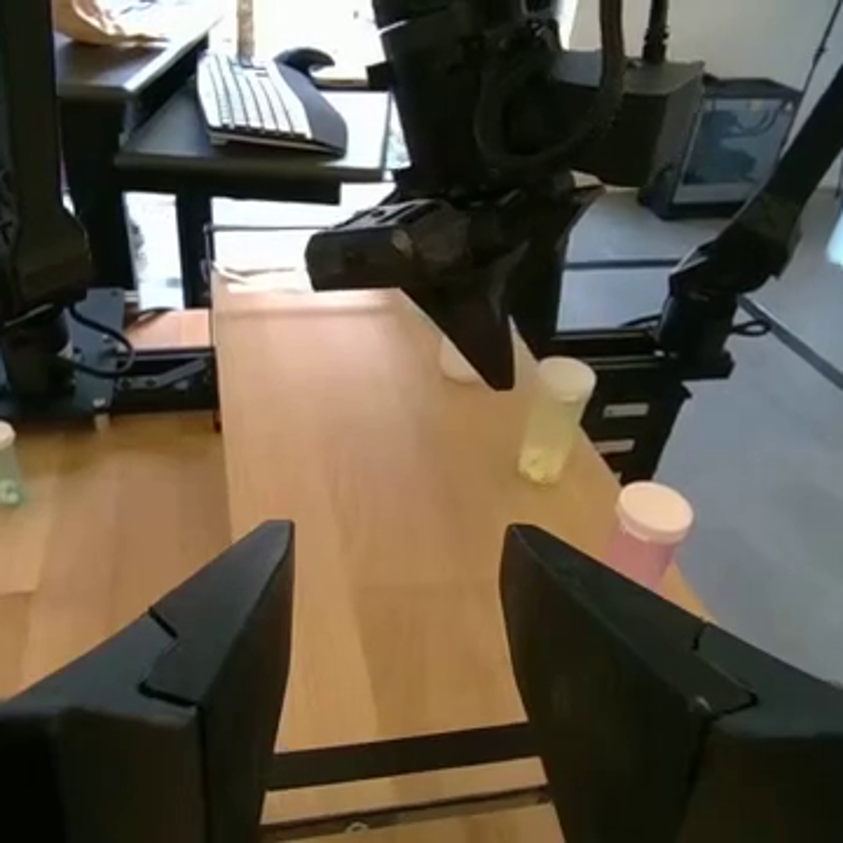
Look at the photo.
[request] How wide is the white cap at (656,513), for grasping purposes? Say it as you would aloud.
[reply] Three centimetres.
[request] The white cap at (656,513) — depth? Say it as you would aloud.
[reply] Twenty-eight centimetres.
